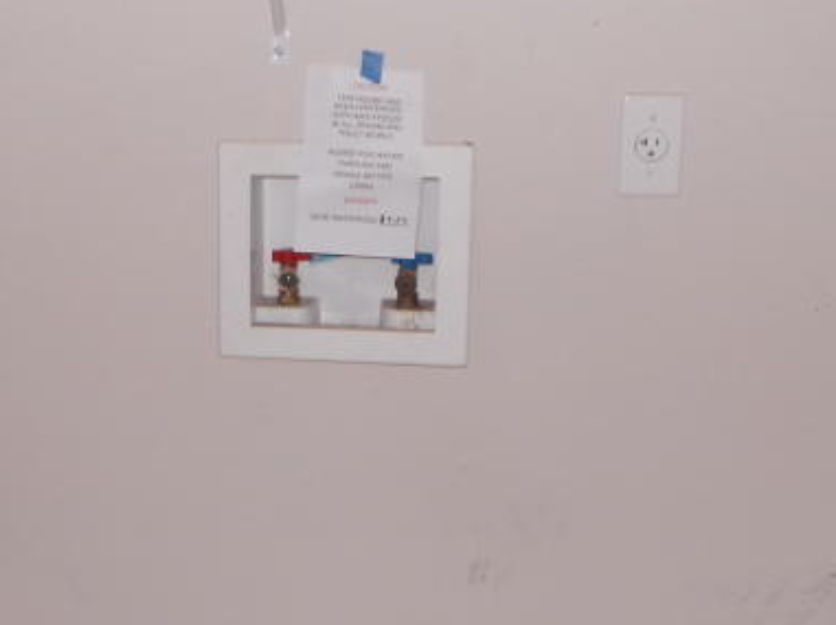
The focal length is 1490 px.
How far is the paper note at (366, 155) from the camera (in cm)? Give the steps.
Edge pixels: (366, 51), (356, 257)
Real size ≈ 24.3 cm
Size in the image = √((366 − 356)² + (257 − 51)²) = 206 px
Depth = focal length × real size / size in the image = 1490 × 24.3 / 206 = 175.8 cm
